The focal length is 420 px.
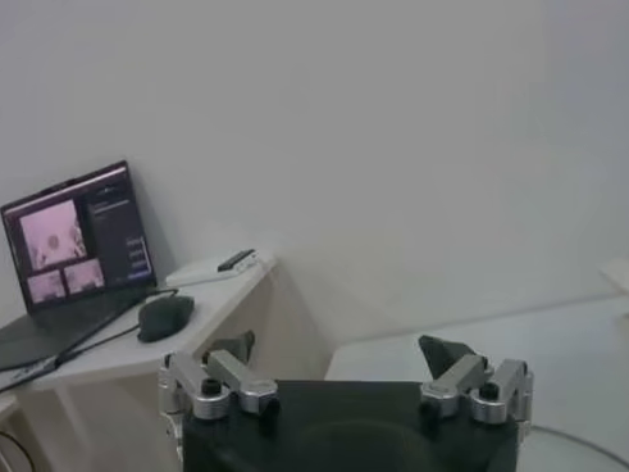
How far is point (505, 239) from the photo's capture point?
0.685 meters

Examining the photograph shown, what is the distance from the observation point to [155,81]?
2.564ft

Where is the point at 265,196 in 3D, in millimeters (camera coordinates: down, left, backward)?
(-71, 89, -778)

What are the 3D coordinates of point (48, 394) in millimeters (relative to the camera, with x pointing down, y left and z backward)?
(396, 668, -1057)

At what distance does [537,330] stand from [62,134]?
3.136 ft

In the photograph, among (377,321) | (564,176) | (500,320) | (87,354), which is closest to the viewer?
(87,354)

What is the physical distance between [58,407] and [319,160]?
2.994 ft

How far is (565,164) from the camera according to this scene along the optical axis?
25.01 inches

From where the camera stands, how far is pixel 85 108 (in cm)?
83.5

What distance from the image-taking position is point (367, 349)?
75.7 cm

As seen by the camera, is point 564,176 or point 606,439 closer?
point 606,439

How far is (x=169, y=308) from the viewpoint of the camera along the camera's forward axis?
565 millimetres

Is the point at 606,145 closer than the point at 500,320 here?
Yes

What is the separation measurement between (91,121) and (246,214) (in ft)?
1.204

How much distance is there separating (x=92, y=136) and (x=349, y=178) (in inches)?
20.67

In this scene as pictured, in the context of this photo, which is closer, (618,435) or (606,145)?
(618,435)

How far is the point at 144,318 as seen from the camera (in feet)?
1.824

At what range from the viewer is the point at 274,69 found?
0.717 m

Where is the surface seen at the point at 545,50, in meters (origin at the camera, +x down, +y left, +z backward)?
(-0.270, -0.337, -0.605)

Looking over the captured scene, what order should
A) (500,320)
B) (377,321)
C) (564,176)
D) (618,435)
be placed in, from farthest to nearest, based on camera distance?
(377,321), (500,320), (564,176), (618,435)

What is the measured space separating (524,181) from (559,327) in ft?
0.757

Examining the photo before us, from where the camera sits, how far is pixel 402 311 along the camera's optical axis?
0.761 meters

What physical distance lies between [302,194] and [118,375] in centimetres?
40.9
